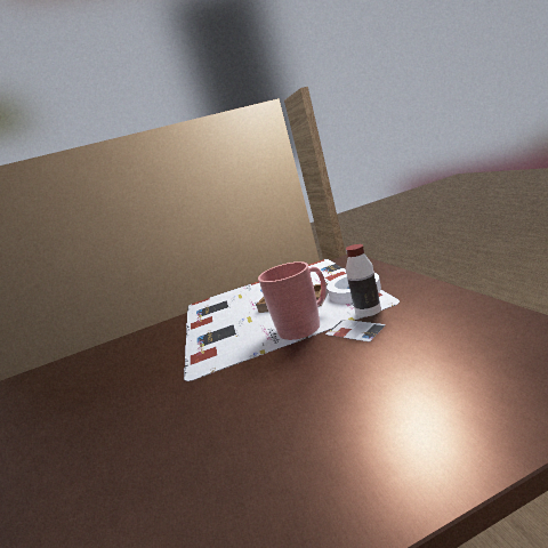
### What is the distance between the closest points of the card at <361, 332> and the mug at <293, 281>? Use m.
0.024 m.

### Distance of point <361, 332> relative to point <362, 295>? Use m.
0.070 m.

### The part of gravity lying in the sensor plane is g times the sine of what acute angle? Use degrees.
73°.

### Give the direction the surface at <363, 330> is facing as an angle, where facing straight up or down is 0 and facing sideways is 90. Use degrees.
0°.

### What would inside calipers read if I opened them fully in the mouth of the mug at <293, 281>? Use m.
0.083 m.

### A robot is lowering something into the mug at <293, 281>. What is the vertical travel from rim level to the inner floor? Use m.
0.110 m.

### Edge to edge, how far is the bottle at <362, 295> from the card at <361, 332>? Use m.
0.018 m.

